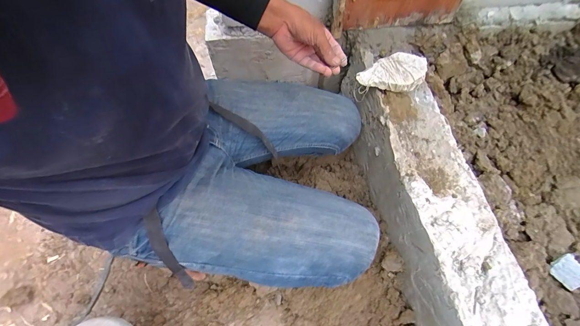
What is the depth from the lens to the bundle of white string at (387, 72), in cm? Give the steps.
Edge pixels: (358, 72), (420, 83)
Real span across the line of sight ≈ 13.4 cm
Span in the image = √((420 - 358)² + (83 - 72)²) = 63 px
Focal length ≈ 280 px
Distance = focal length · real span / span in the image = 280 · 13.4 / 63 = 59.6 cm
